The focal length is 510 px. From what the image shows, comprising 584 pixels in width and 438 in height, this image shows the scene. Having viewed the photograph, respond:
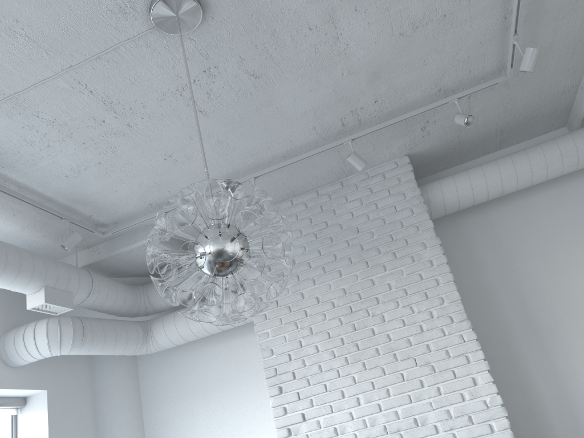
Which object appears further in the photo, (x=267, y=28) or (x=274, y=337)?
(x=274, y=337)

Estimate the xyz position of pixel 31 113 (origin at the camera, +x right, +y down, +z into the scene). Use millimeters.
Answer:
(-1460, -590, 2836)

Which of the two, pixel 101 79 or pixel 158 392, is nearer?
pixel 101 79

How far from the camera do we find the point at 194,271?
183 centimetres

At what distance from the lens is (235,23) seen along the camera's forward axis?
2594 millimetres

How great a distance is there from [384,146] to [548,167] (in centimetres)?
131

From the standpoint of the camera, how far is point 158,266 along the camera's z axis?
1730 mm

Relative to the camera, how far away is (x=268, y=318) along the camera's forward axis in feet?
13.8

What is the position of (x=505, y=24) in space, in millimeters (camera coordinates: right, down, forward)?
(1306, -1191, 3093)

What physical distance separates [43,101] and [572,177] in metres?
4.13

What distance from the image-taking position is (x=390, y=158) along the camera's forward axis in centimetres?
430

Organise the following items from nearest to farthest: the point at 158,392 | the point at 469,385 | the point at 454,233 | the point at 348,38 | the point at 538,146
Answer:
the point at 348,38 < the point at 469,385 < the point at 538,146 < the point at 454,233 < the point at 158,392

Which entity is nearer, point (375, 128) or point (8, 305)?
point (375, 128)

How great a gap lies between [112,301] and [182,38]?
282 cm

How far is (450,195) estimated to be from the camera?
13.7 ft

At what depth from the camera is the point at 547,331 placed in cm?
405

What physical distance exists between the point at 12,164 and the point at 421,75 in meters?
2.70

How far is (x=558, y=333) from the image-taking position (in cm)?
402

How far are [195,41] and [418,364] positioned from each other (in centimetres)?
268

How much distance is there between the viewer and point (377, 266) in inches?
160

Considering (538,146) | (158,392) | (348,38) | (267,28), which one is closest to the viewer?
(267,28)

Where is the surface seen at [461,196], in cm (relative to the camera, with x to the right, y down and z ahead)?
(140, -19, 417)

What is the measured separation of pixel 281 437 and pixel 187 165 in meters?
2.18
